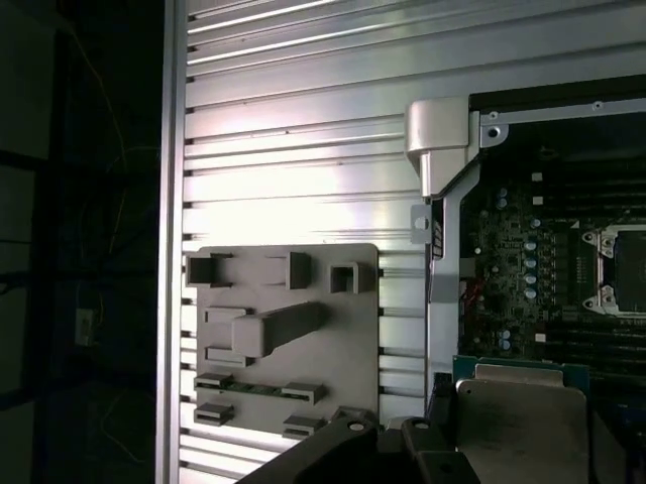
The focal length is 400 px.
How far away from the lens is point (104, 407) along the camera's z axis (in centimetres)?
151.9

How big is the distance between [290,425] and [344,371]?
0.07 meters

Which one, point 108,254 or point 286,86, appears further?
point 108,254

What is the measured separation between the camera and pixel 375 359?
0.37 metres

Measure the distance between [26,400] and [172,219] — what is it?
1556 millimetres

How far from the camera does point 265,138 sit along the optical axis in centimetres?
42.8

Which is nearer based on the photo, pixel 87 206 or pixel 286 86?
pixel 286 86

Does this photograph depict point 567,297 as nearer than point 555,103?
No

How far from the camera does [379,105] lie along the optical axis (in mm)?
385

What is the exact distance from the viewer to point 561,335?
31.0 centimetres

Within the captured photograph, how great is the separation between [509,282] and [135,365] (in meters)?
1.49

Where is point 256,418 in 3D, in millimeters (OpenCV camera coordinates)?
(-66, 174, 409)

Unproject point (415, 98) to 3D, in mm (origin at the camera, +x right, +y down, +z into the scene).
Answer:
(88, -142, 373)

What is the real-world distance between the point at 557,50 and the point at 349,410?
1.200 feet

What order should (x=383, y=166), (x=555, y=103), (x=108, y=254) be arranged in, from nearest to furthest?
(x=555, y=103), (x=383, y=166), (x=108, y=254)

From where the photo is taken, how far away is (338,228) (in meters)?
0.40

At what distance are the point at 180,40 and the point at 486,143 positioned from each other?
414mm

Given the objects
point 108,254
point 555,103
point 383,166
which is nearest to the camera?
point 555,103

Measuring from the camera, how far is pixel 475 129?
0.698 ft

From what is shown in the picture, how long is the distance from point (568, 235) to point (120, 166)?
5.251 feet

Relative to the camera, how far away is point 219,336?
43.3 cm

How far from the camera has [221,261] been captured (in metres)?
0.44

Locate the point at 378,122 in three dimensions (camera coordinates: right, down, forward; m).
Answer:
(0.055, -0.123, 0.385)
